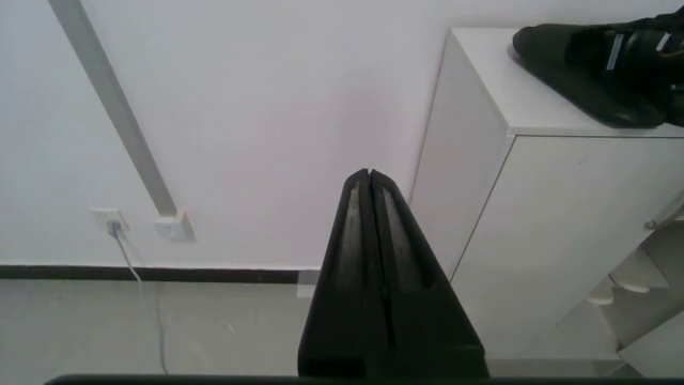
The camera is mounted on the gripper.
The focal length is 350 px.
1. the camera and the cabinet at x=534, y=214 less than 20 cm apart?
no
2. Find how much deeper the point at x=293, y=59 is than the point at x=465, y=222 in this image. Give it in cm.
10.7
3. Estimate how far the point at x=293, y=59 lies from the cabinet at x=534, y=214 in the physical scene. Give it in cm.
42.9
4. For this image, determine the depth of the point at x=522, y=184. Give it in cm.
38.5
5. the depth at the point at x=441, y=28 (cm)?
54.5
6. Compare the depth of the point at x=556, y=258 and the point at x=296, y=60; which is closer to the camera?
point at x=556, y=258
